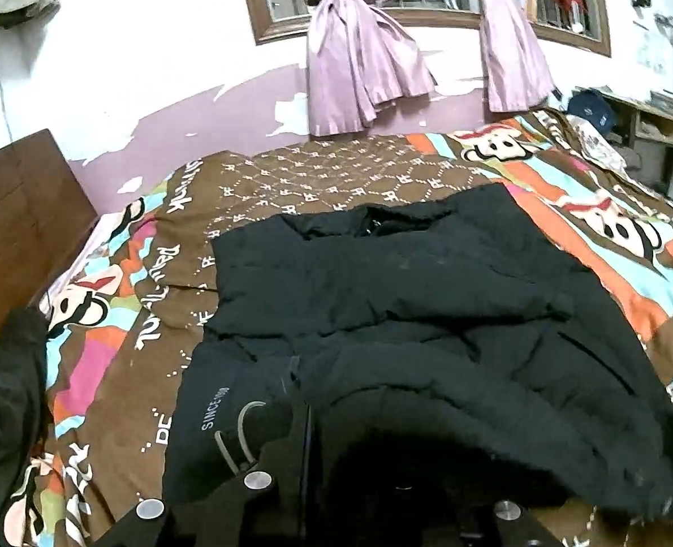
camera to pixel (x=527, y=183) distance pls 85.7 cm.
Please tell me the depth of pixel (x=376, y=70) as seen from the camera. 108.2 cm.
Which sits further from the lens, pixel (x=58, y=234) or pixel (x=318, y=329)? Pixel (x=58, y=234).
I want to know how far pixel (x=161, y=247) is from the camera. 76.5 cm.
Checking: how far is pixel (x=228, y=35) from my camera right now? 99.6 cm.
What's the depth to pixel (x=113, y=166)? 114.1 cm.
